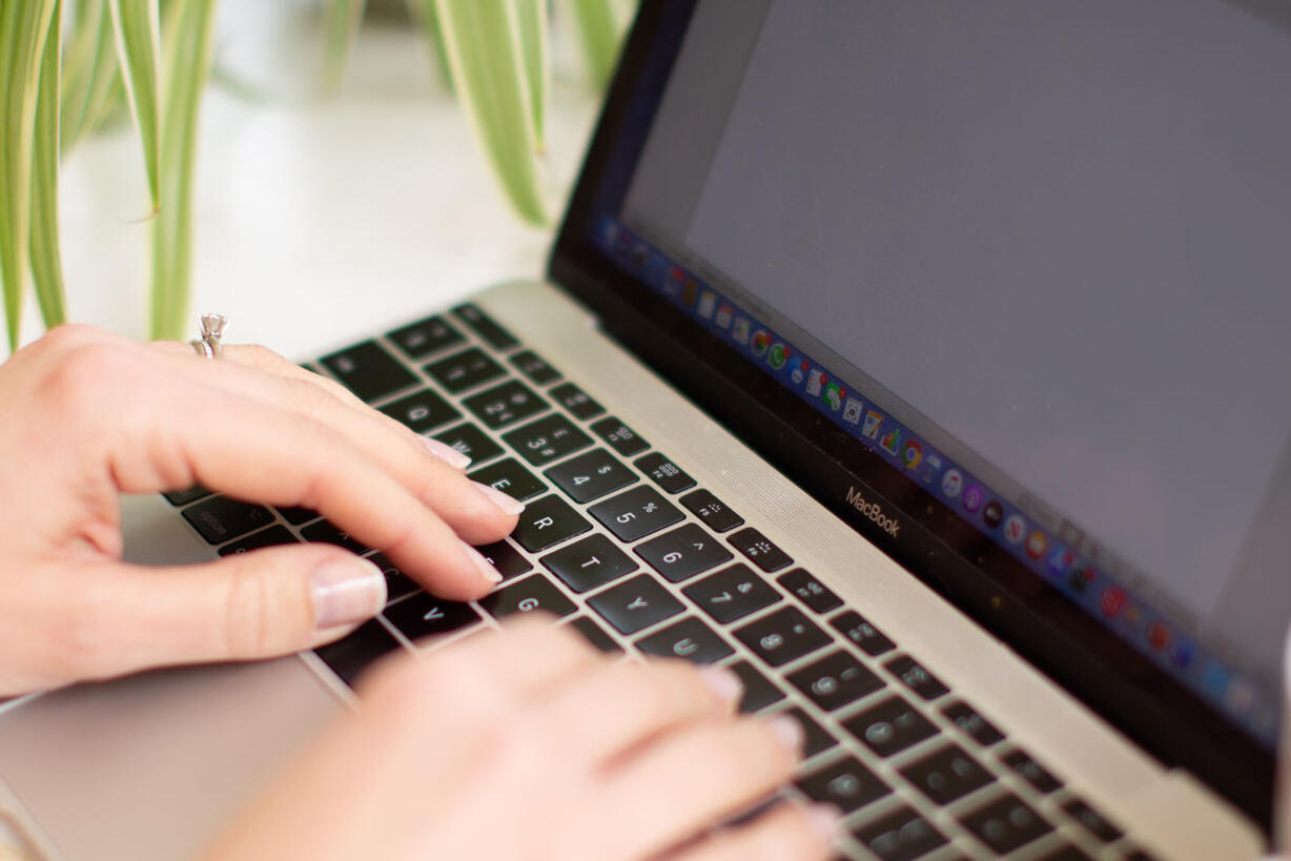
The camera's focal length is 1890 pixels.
Checking: how far is the black keyboard key near (834, 680) from my camera right now, in centimeters? -> 42.7 cm.
In this photo, does point (1143, 455) lie less than 100 cm from the point the shot was taken from? Reply YES or NO. -> YES.
Is it point (255, 439) or point (524, 365) that's closer to the camera? -> Point (255, 439).
Need depth of point (1091, 449) from the camera. (Unit: centimeters) -> 42.7 cm.
Next, the distance between the black keyboard key near (834, 680) and point (1143, 455). (Unit: centimeters) -> 8.5 cm.
